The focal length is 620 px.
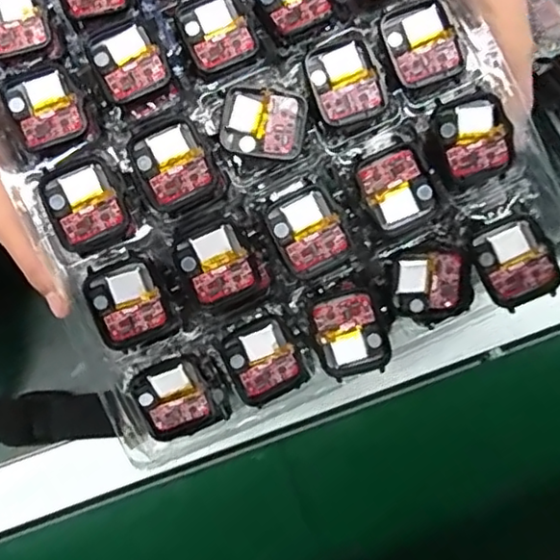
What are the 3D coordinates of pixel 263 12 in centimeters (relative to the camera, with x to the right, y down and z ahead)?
(-0.9, -14.4, 31.5)

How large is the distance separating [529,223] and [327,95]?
12.6 centimetres

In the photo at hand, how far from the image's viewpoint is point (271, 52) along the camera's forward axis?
312 millimetres

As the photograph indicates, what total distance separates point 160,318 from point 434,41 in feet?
0.658

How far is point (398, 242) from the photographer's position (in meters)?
0.333

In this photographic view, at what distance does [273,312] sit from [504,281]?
121mm

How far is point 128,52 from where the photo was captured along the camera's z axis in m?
0.309

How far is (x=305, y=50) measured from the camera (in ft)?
1.023

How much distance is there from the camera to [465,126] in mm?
322

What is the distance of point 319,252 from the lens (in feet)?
1.057

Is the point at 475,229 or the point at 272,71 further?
the point at 475,229

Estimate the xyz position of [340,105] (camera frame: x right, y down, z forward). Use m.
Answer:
(0.031, -0.091, 0.313)

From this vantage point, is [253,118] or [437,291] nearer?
[253,118]

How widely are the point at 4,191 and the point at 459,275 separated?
24.5 cm

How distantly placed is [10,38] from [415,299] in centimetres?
25.7

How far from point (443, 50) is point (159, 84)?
14.8cm

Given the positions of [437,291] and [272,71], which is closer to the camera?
[272,71]

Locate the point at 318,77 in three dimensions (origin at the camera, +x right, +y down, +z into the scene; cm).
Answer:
(2.0, -10.5, 31.0)

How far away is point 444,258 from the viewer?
33.7cm

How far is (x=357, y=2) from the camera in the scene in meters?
0.318

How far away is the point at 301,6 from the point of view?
314mm
